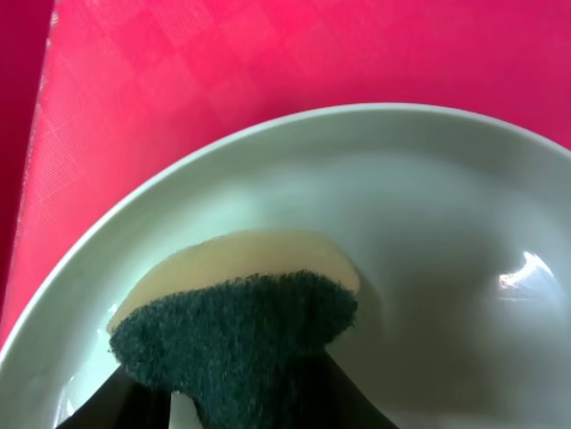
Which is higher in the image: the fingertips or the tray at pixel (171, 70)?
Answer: the tray at pixel (171, 70)
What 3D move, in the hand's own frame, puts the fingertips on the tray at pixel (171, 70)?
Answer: 1.5 centimeters to the left, 6.2 centimeters up, 3.6 centimeters forward
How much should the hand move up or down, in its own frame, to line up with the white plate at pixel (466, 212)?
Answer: 2.7 centimeters up
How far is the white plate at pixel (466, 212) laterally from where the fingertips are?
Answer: 6.4 centimeters to the right
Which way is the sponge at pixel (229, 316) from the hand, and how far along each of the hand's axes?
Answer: 0.1 centimeters to the right, 2.4 centimeters up, 1.5 centimeters back
